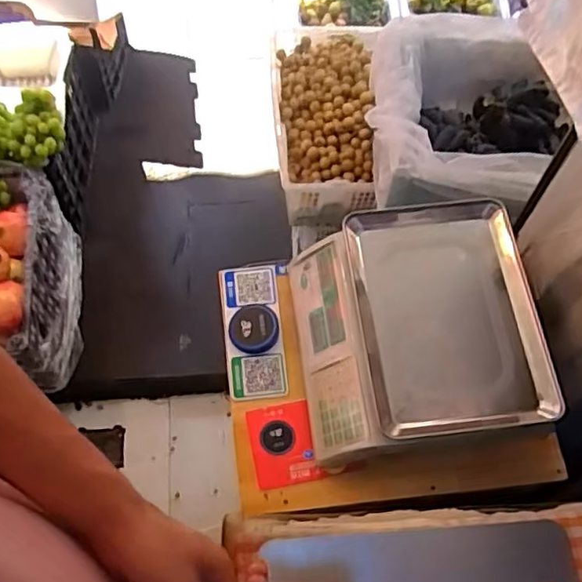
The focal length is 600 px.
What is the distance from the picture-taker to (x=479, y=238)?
88.1cm

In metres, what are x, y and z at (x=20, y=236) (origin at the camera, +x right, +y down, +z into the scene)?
(-0.653, -0.122, 1.441)

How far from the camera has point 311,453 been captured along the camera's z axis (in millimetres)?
853

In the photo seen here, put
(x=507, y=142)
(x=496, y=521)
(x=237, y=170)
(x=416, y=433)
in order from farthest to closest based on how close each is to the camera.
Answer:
1. (x=237, y=170)
2. (x=507, y=142)
3. (x=416, y=433)
4. (x=496, y=521)

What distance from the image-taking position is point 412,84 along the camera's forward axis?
115.4 centimetres

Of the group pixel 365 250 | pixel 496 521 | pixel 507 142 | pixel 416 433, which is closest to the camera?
pixel 496 521

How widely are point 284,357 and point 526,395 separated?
1.152 ft

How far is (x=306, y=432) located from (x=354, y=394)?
0.388 ft

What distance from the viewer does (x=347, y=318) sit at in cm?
87.2

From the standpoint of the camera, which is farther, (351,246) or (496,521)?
(351,246)

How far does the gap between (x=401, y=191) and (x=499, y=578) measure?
67.9 cm

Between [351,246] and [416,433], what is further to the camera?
[351,246]

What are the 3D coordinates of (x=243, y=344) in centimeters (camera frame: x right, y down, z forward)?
(-7.5, 9.0, 92.9)

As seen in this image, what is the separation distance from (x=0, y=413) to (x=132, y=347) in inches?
49.81

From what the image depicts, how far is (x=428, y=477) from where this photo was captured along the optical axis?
83.9 cm

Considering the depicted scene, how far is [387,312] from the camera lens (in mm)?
847

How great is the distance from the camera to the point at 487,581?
626mm

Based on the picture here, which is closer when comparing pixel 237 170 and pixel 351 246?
pixel 351 246

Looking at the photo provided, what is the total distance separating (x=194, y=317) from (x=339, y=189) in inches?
24.36

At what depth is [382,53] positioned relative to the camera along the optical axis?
3.965 ft

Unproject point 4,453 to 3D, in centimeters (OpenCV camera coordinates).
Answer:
(-20.1, 11.6, 40.1)

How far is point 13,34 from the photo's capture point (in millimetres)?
1785

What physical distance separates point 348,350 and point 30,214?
96.3cm
